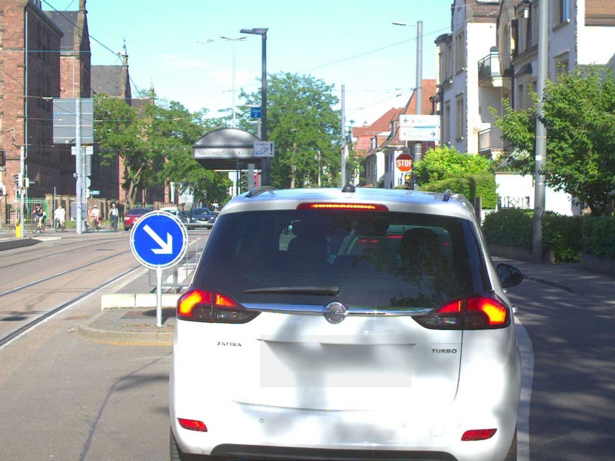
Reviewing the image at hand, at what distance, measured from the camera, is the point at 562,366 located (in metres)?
13.0

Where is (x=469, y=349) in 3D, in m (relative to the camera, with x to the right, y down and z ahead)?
(0.76, 0.56, 6.22)

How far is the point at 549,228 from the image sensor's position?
3450cm

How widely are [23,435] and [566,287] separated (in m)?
19.0

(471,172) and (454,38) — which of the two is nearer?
(471,172)

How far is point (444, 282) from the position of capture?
6292 millimetres

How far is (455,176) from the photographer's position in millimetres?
57416

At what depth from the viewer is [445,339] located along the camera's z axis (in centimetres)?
623

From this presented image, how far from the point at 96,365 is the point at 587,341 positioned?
6.21 metres

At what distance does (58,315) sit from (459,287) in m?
12.9

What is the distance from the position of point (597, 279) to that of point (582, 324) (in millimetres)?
9626

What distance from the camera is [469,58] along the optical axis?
70.2 m

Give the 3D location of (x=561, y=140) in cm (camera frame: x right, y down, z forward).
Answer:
(675, -237, 3485)

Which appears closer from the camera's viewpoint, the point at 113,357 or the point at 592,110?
the point at 113,357

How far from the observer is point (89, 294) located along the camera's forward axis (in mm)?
22782

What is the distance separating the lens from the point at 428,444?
241 inches

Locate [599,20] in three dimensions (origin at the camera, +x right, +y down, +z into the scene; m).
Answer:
(10.99, -7.86, 49.36)

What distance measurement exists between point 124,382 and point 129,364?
4.48 feet

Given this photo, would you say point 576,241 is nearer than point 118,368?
No

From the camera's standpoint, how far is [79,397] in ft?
34.8

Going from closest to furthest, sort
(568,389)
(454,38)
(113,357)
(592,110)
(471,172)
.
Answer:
1. (568,389)
2. (113,357)
3. (592,110)
4. (471,172)
5. (454,38)

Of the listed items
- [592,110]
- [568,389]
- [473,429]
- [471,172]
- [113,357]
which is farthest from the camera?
[471,172]

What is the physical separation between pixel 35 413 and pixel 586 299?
48.3ft
